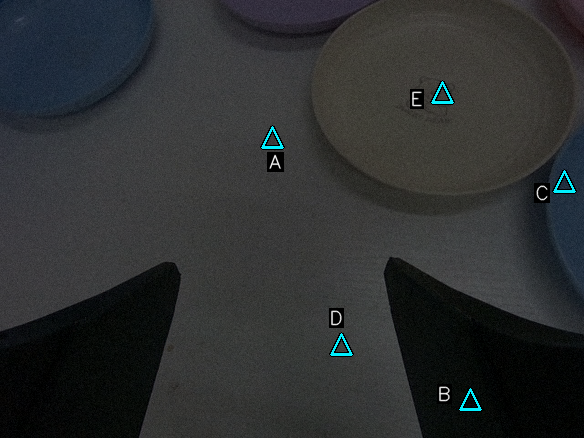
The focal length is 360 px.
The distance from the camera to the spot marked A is 12.3in.
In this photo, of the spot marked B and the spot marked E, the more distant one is the spot marked E.
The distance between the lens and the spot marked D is 9.7in.
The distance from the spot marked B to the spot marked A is 10.5in.
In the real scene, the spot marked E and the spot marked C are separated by 4.6in, point to point.
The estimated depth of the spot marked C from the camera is 10.2in.
